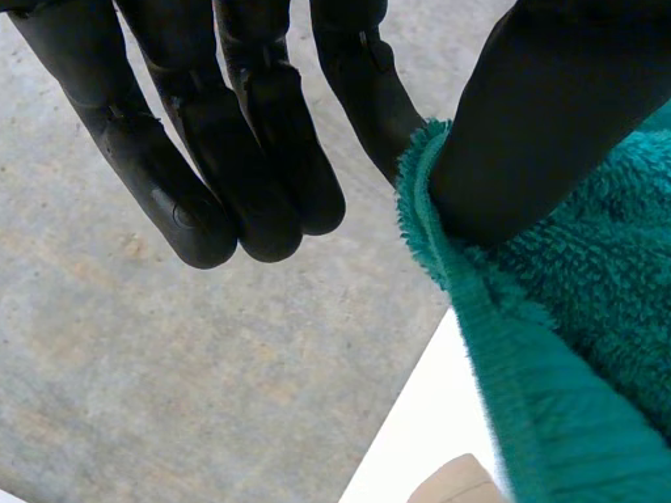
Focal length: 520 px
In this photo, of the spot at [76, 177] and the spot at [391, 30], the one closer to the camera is the spot at [76, 177].
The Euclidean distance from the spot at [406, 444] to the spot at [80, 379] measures 40.6 cm.
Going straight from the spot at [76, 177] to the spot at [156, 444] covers 34.5 cm.
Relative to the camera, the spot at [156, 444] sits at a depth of 63.1 cm.
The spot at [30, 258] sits 60.3 cm from the camera.
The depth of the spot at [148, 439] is 62.9 cm.
